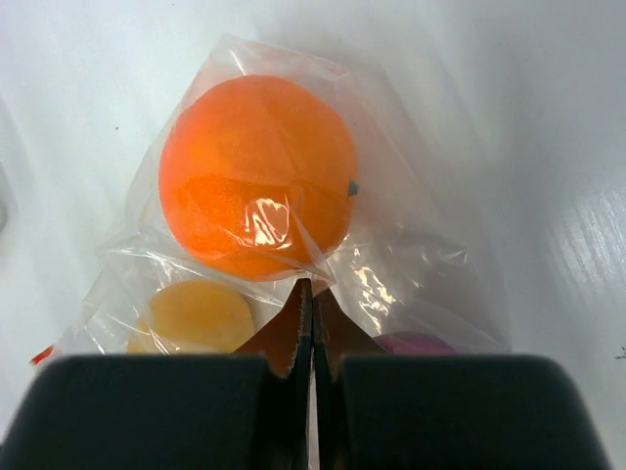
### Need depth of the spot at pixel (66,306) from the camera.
33.4cm

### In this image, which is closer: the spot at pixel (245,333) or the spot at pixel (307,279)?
the spot at pixel (307,279)

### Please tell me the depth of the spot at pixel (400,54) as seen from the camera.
15.2cm

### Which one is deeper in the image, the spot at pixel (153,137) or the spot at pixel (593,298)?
the spot at pixel (153,137)

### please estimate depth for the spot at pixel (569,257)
13.7cm

